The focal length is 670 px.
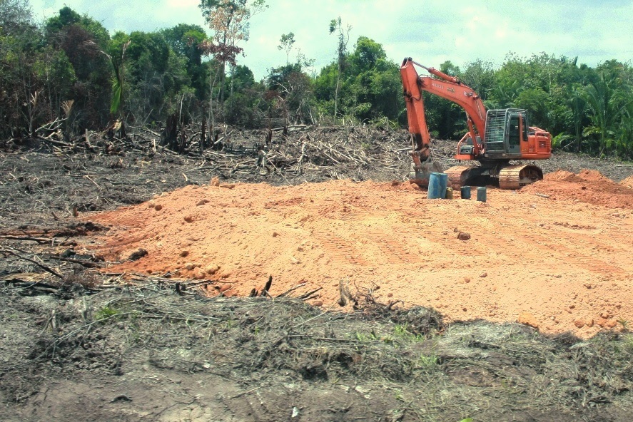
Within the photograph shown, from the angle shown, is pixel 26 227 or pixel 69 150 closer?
pixel 26 227

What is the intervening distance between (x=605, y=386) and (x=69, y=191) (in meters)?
13.4

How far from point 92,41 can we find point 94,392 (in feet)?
85.2

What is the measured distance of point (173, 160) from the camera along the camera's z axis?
21016 millimetres

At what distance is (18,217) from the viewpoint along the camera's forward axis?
12.8 m

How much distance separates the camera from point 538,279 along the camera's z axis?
297 inches

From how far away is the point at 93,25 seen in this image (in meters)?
35.5

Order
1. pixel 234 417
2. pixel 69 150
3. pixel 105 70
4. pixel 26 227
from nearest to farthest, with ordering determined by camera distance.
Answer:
pixel 234 417 → pixel 26 227 → pixel 69 150 → pixel 105 70

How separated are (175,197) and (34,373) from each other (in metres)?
8.56

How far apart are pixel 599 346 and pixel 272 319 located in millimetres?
2823

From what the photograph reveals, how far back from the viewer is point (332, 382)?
16.4 feet

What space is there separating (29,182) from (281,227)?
8869 mm

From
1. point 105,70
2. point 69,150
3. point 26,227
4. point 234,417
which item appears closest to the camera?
point 234,417

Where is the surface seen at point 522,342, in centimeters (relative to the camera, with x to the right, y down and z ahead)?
(180, 115, 582)

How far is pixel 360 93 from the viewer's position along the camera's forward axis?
3694 cm

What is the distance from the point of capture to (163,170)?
1959cm

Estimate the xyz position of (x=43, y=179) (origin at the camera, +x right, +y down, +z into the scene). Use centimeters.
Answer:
(-679, -77, 1658)

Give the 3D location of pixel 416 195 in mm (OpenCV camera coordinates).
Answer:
(2256, -346, 15031)

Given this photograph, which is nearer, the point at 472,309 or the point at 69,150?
the point at 472,309

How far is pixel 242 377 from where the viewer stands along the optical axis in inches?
198

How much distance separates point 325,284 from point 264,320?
1970mm

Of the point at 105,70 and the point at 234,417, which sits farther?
the point at 105,70

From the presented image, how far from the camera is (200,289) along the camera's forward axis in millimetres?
7879
